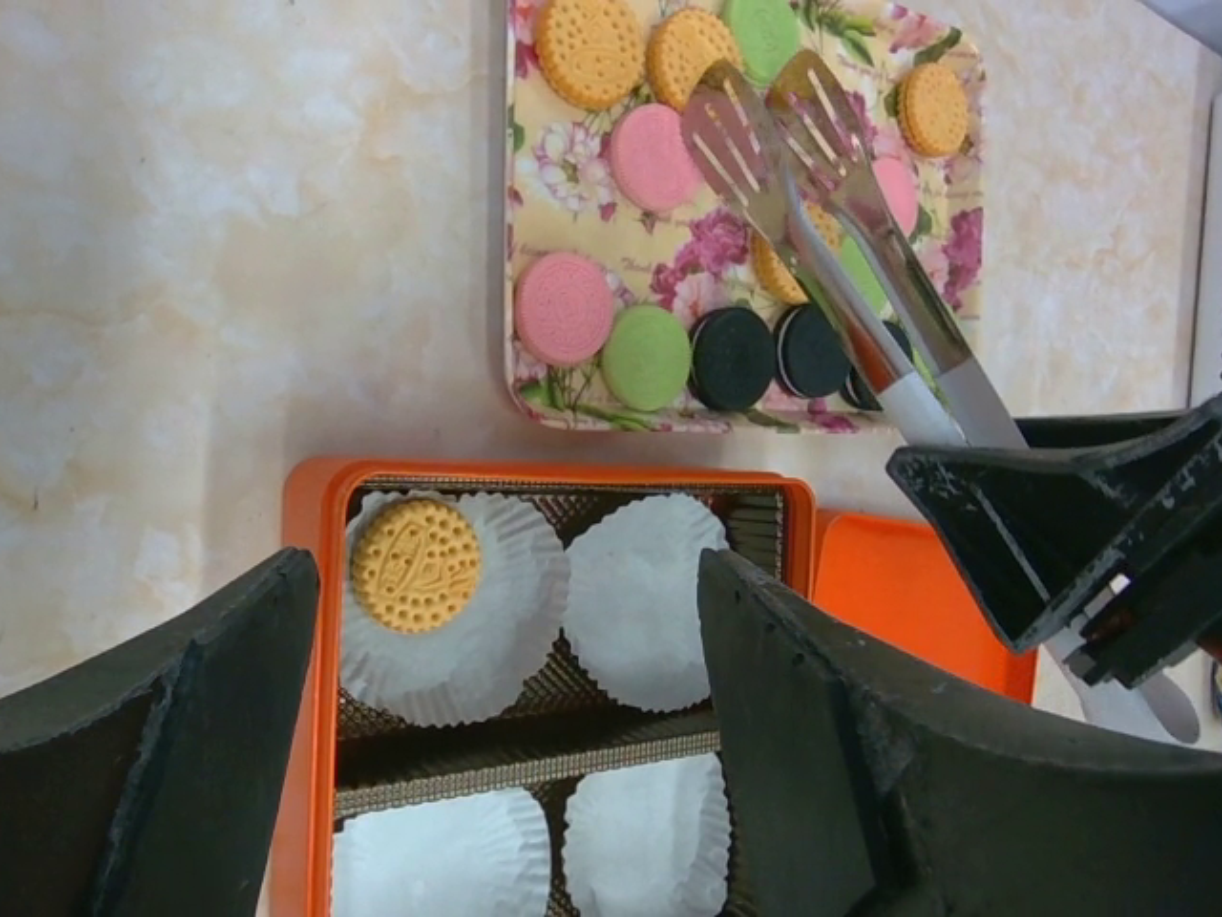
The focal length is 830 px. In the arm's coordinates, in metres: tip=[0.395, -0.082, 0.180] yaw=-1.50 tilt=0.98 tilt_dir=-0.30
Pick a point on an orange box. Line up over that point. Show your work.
Orange box: pixel (319, 488)
Going straight down, the gripper lands at: (324, 527)
Gap right in the image ≈ 0.002 m
Gap up in the image ≈ 0.012 m
Image right, in the arm's axes = (cos(yaw), sin(yaw)) = (cos(-1.50), sin(-1.50)) = (0.071, -0.997)
Image up, in the arm's axes = (-sin(yaw), cos(yaw)) = (0.997, 0.071)
Move = gap right * image right + gap up * image up = 0.002 * (0.071, -0.997) + 0.012 * (0.997, 0.071) = (0.012, -0.001) m
Target = tip + move = (0.395, -0.082) + (0.012, -0.001) = (0.407, -0.083) m
Length of the move = sqrt(0.012^2 + (-0.001)^2) = 0.012 m
Lined up already (within 0.02 m)? 0.012 < 0.02, so yes
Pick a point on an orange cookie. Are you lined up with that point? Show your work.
Orange cookie: pixel (577, 37)
Going straight down, the gripper lands at: (324, 527)
Gap right in the image ≈ 0.108 m
Gap up in the image ≈ 0.189 m
Image right, in the arm's axes = (cos(yaw), sin(yaw)) = (cos(-1.50), sin(-1.50)) = (0.071, -0.997)
Image up, in the arm's axes = (-sin(yaw), cos(yaw)) = (0.997, 0.071)
Move = gap right * image right + gap up * image up = 0.108 * (0.071, -0.997) + 0.189 * (0.997, 0.071) = (0.196, -0.094) m
Target = tip + move = (0.395, -0.082) + (0.196, -0.094) = (0.591, -0.176) m
Length of the move = sqrt(0.196^2 + (-0.094)^2) = 0.217 m
Lined up (within 0.02 m)? 0.217 >= 0.02, so no
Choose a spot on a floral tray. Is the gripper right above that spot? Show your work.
Floral tray: pixel (673, 256)
Going straight down, the gripper lands at: (324, 527)
Gap right in the image ≈ 0.166 m
Gap up in the image ≈ 0.112 m
Image right, in the arm's axes = (cos(yaw), sin(yaw)) = (cos(-1.50), sin(-1.50)) = (0.071, -0.997)
Image up, in the arm's axes = (-sin(yaw), cos(yaw)) = (0.997, 0.071)
Move = gap right * image right + gap up * image up = 0.166 * (0.071, -0.997) + 0.112 * (0.997, 0.071) = (0.123, -0.158) m
Target = tip + move = (0.395, -0.082) + (0.123, -0.158) = (0.518, -0.240) m
Length of the move = sqrt(0.123^2 + (-0.158)^2) = 0.200 m
Lined up (within 0.02 m)? 0.200 >= 0.02, so no
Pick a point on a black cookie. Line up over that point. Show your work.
Black cookie: pixel (736, 348)
Going straight down, the gripper lands at: (324, 527)
Gap right in the image ≈ 0.195 m
Gap up in the image ≈ 0.072 m
Image right, in the arm's axes = (cos(yaw), sin(yaw)) = (cos(-1.50), sin(-1.50)) = (0.071, -0.997)
Image up, in the arm's axes = (-sin(yaw), cos(yaw)) = (0.997, 0.071)
Move = gap right * image right + gap up * image up = 0.195 * (0.071, -0.997) + 0.072 * (0.997, 0.071) = (0.086, -0.189) m
Target = tip + move = (0.395, -0.082) + (0.086, -0.189) = (0.481, -0.271) m
Length of the move = sqrt(0.086^2 + (-0.189)^2) = 0.208 m
Lined up already (within 0.02 m)? 0.208 >= 0.02, so no
